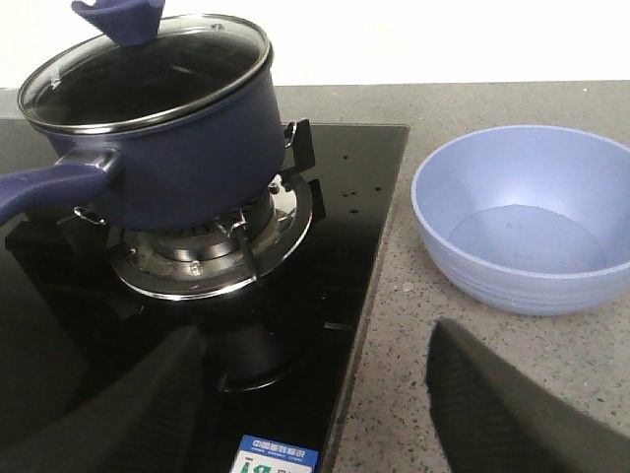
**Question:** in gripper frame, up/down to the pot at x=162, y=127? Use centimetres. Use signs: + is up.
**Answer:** +2.6

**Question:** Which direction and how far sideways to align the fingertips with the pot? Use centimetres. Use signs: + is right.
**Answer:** -8.8

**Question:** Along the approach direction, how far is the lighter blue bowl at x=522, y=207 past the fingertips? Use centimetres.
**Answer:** 25.8

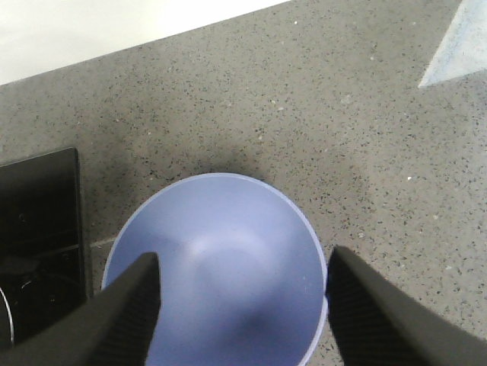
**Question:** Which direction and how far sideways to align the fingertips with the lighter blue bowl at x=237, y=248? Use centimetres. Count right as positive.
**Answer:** -0.6

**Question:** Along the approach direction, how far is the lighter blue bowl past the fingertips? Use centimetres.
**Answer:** 18.0

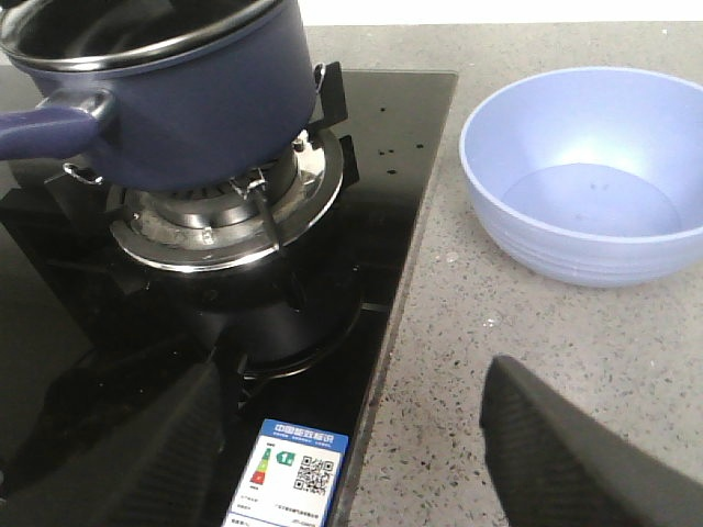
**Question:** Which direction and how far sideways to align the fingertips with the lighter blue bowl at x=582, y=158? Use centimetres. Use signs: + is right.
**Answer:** +15.6

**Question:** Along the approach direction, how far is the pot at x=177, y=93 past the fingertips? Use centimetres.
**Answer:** 18.7

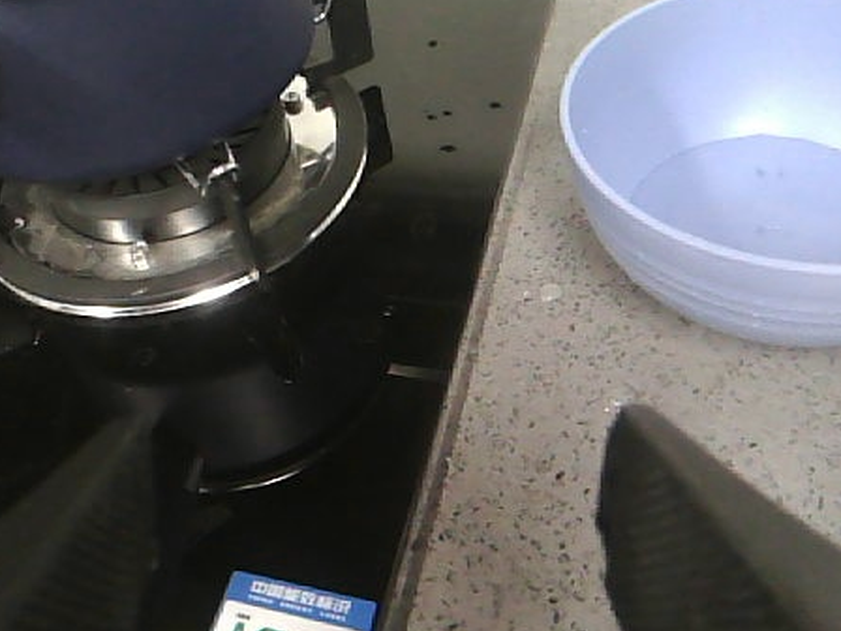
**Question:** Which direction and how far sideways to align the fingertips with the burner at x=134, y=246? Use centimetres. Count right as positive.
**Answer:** -9.9

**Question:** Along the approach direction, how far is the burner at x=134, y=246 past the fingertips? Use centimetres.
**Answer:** 25.0

